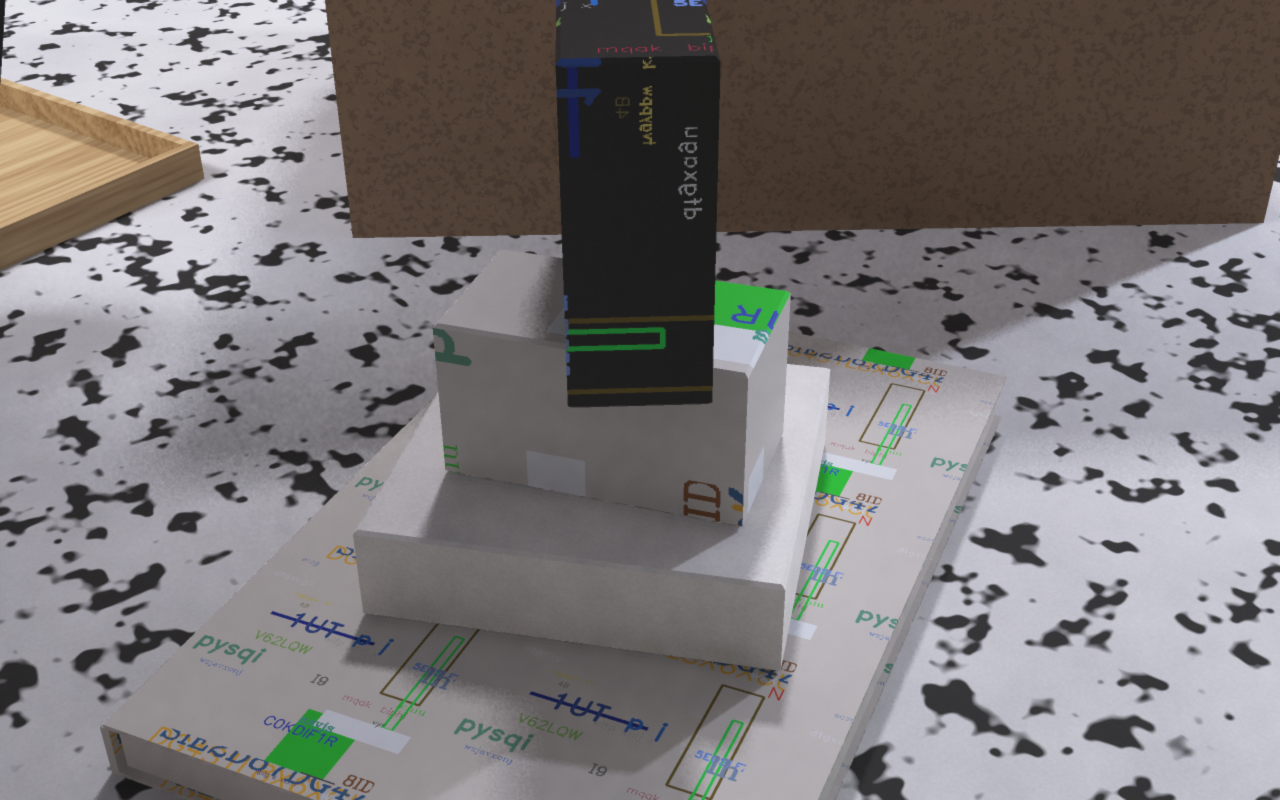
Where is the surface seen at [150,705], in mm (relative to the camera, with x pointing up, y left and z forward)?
(-60, 96, 303)

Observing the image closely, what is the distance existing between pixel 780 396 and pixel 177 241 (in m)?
0.26

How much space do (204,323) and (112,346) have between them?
0.088 feet

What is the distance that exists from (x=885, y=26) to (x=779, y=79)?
0.117 ft

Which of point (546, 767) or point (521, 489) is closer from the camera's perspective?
point (546, 767)

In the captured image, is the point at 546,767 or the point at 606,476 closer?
the point at 546,767

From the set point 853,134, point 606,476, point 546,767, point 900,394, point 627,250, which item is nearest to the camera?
point 627,250

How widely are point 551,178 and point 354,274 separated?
0.229ft

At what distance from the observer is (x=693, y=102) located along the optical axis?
25.1cm

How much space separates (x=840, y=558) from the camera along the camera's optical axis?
1.116 feet

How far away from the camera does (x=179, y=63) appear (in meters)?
0.64

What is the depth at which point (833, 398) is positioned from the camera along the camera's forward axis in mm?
395

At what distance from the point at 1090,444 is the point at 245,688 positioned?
8.74 inches

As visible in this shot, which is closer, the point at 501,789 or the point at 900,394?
the point at 501,789

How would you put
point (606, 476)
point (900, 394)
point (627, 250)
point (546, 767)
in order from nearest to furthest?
point (627, 250), point (546, 767), point (606, 476), point (900, 394)

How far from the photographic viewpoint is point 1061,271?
0.48 meters

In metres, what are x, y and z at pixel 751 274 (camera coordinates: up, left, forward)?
(0.039, -0.035, 0.481)

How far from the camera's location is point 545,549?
0.31 meters

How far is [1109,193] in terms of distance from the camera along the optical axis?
50.2cm

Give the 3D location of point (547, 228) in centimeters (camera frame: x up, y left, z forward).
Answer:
(5.6, 3.0, 50.3)

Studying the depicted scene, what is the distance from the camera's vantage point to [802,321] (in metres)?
0.46

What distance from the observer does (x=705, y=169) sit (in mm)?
258
